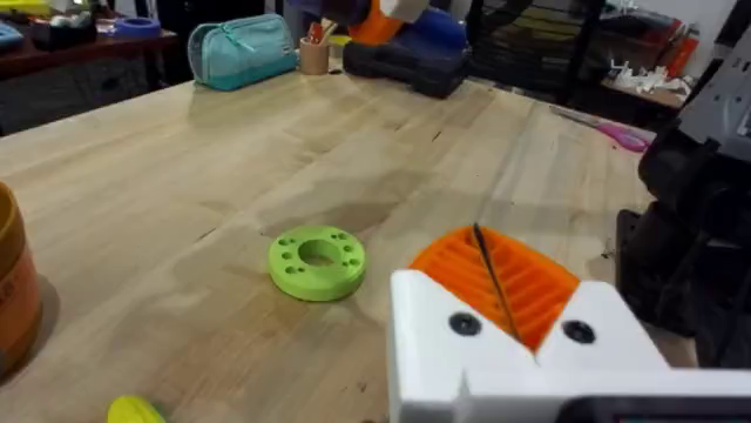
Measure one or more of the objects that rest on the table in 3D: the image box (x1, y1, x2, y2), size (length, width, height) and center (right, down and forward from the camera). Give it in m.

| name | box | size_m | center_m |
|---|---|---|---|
| green round disc | [269, 226, 366, 301] | [0.083, 0.077, 0.022] | [-0.053, 0.050, 0.390] |

